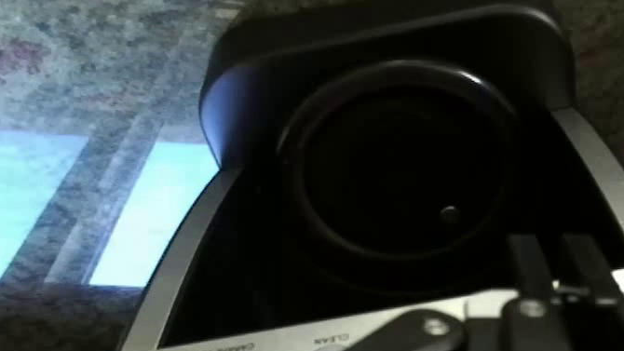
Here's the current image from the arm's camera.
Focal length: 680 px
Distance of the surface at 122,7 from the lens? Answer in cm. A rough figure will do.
38 centimeters
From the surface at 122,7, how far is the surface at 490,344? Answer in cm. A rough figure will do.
32 centimeters
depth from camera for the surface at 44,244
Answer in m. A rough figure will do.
0.48 meters
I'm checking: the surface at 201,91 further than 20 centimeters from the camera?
yes
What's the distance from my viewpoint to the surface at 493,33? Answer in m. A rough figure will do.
0.33 meters
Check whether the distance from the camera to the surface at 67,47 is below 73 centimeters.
yes
